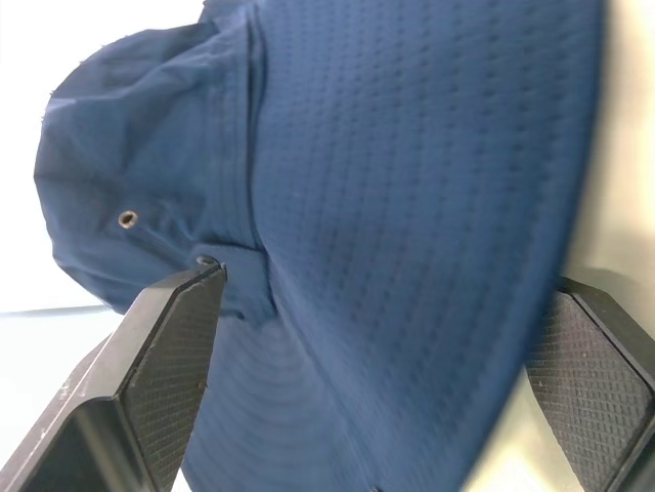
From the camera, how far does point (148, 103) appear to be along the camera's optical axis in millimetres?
170

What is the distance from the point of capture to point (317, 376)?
0.134m

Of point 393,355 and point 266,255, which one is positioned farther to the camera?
point 266,255

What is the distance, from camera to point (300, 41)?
5.51 inches

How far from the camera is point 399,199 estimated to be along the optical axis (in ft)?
0.324

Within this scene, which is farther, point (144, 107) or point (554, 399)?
point (144, 107)

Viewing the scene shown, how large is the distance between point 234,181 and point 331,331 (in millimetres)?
78

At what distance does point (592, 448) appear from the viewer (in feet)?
0.228

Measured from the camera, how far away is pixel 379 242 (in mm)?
104

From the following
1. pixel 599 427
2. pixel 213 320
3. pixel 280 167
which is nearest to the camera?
pixel 599 427

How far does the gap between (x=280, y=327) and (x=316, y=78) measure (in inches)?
3.61

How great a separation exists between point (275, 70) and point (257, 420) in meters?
0.142

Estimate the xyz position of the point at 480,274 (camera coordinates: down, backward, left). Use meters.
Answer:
(0.006, -0.085, -0.032)

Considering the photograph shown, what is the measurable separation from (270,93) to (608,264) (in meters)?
0.122

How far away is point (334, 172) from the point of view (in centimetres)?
11.8

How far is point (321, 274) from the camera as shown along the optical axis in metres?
0.122

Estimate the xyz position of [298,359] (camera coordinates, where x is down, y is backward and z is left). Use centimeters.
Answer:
(4.0, -14.5, 1.0)

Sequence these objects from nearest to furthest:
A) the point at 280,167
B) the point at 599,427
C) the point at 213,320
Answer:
the point at 599,427 → the point at 213,320 → the point at 280,167

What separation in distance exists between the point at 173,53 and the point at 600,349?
0.191 m

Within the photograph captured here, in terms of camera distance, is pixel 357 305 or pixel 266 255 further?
pixel 266 255

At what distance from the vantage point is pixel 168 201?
0.182 meters

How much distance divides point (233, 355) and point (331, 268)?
8.3cm

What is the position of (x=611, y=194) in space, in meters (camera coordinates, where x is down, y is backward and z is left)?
(-0.011, -0.079, -0.056)
